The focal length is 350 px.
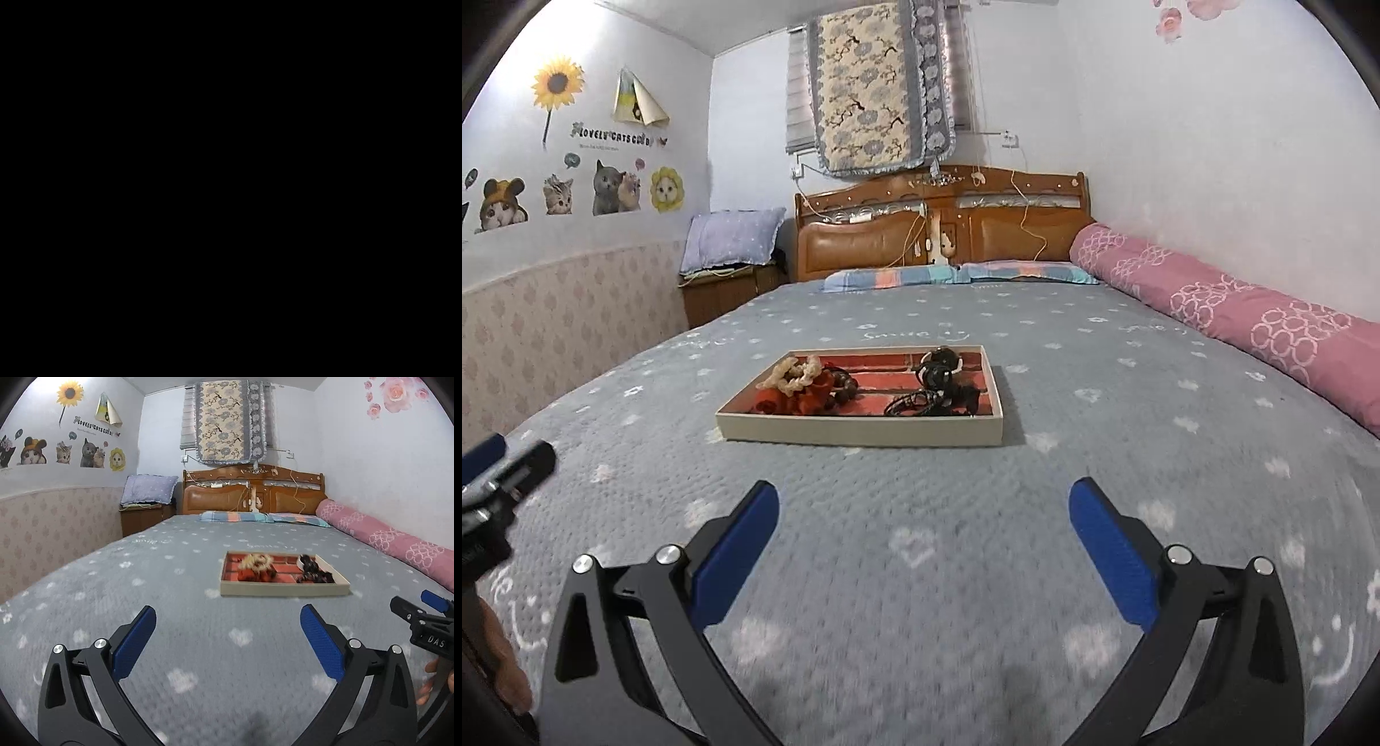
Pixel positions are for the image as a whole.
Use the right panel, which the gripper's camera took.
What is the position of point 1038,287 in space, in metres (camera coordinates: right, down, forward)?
(0.472, -0.362, 1.353)

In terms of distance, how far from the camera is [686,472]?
1.031 ft

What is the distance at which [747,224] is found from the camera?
1768 millimetres

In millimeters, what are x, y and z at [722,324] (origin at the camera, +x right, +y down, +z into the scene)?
(-686, -183, 1061)

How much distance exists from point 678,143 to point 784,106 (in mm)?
762

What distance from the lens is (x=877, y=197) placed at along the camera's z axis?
6.255 ft

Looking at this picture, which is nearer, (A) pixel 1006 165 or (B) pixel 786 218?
(A) pixel 1006 165

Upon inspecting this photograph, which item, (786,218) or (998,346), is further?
(786,218)

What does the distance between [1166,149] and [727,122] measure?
266.1 centimetres

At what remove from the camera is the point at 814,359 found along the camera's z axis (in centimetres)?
41.3

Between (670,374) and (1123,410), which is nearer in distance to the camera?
(1123,410)

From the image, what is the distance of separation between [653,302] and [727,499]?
192.9cm

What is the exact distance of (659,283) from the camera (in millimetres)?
1589

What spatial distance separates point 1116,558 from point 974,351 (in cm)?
49.1

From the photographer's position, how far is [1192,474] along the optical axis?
25.7cm

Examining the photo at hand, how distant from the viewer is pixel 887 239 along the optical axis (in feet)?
6.093

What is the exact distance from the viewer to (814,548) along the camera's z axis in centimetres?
23.4
